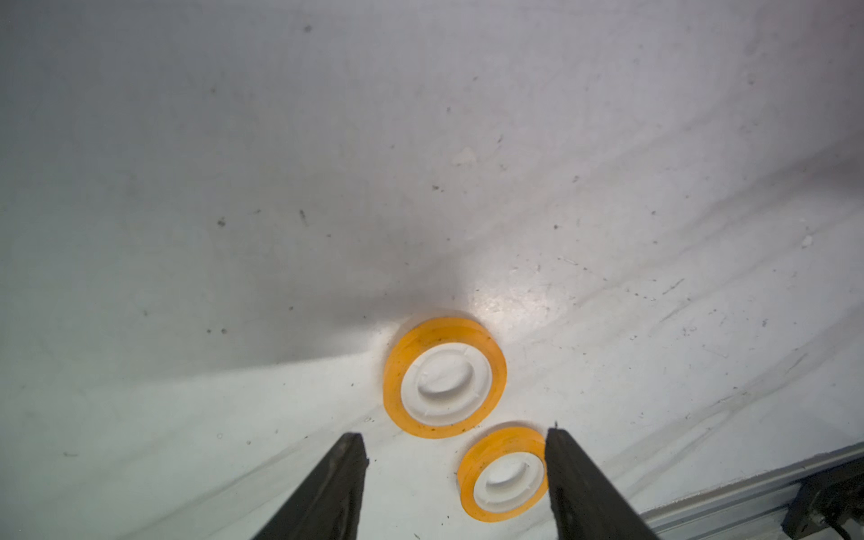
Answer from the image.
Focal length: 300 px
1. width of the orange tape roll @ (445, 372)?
approx. 56 mm
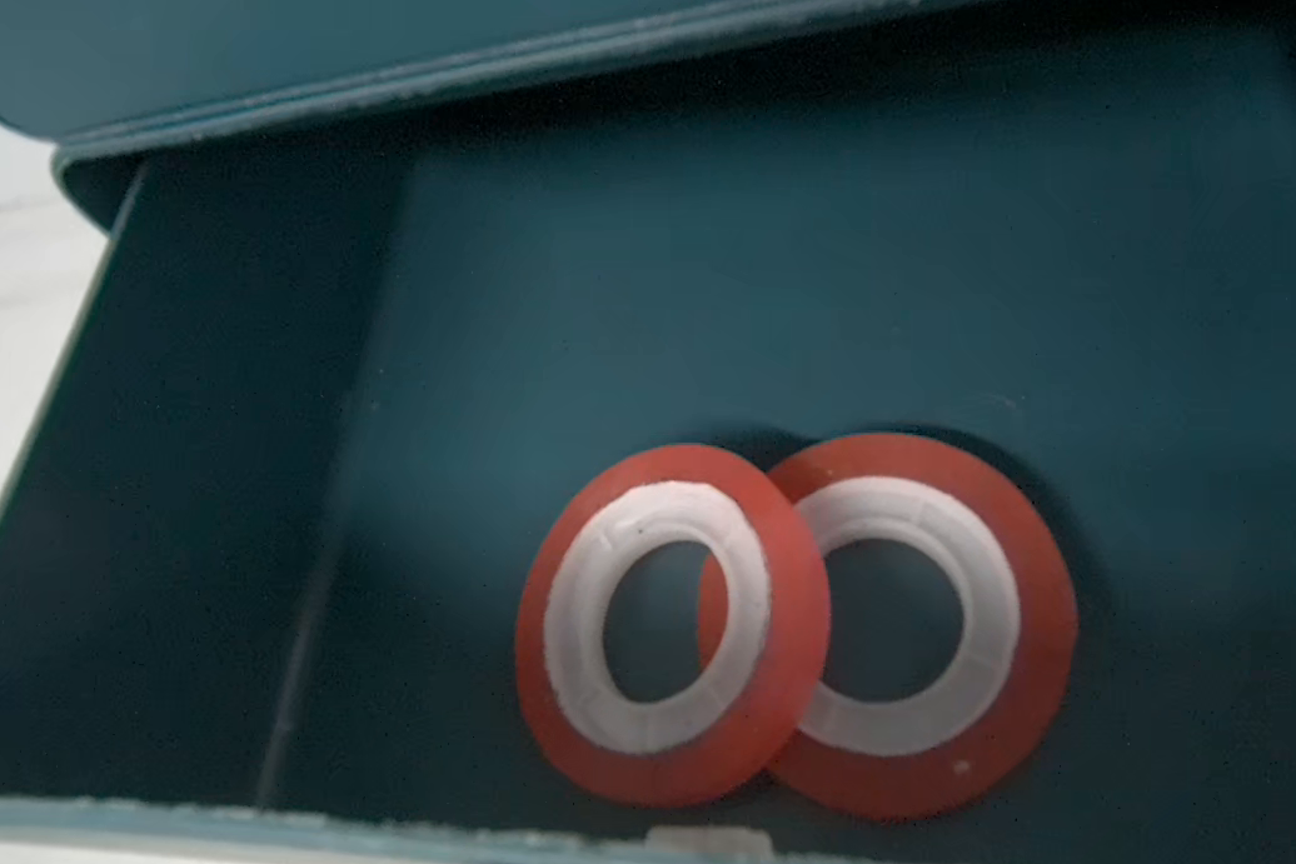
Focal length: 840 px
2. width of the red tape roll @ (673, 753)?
approx. 48 mm
